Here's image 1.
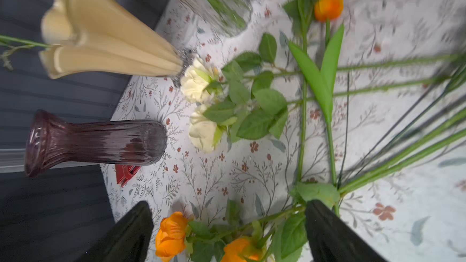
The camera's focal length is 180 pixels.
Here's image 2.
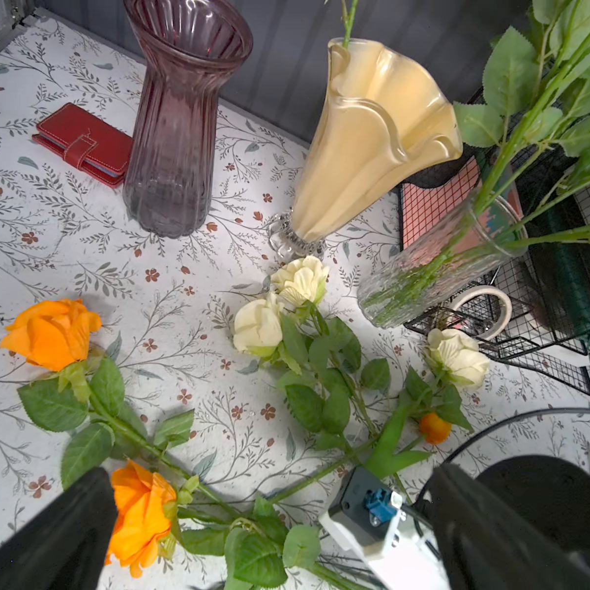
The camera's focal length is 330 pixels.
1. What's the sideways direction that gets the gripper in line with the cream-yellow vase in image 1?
Left.
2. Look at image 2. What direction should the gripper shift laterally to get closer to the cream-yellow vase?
Right.
